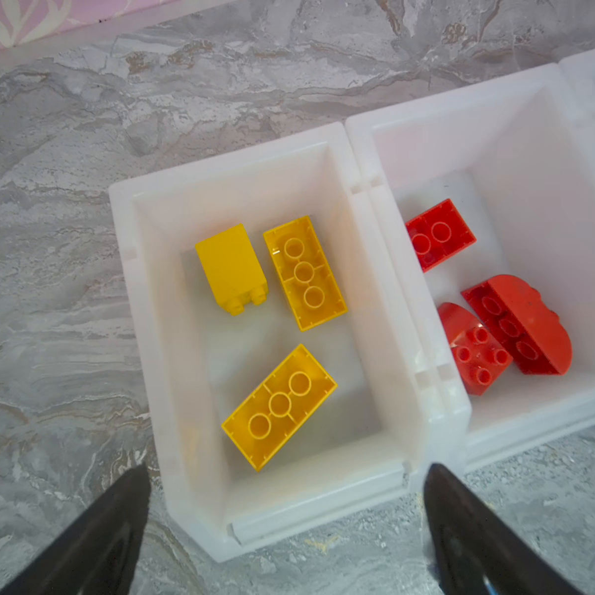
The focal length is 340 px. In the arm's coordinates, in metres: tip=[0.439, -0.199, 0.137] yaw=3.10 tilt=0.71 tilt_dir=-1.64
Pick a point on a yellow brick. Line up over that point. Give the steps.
Yellow brick: at (272, 414)
Going straight down, the gripper lands at: (280, 431)
Gap right in the picture ~ -0.004 m
Gap up in the picture ~ 0.010 m
Picture right, in the arm's axes = (cos(yaw), sin(yaw)) = (cos(3.10), sin(3.10)) = (-0.999, 0.042)
Picture up, in the arm's axes = (-sin(yaw), cos(yaw)) = (-0.042, -0.999)
Move = gap right * picture right + gap up * picture up = -0.004 * (-0.999, 0.042) + 0.010 * (-0.042, -0.999) = (0.004, -0.010) m
Goal = tip + move = (0.439, -0.199) + (0.004, -0.010) = (0.443, -0.209) m
Length of the move = sqrt(0.004**2 + (-0.010)**2) = 0.011 m
Lined up before the move (within 0.02 m)? 0.011 < 0.02, so yes
